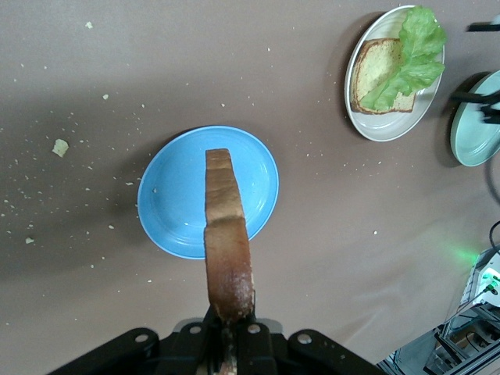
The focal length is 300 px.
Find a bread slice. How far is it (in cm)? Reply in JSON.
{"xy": [230, 281], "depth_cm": 11.7}
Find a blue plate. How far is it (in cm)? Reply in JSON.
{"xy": [170, 199], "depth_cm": 40.7}
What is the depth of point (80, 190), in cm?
35.9
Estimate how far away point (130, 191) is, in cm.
38.5
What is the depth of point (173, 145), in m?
0.368
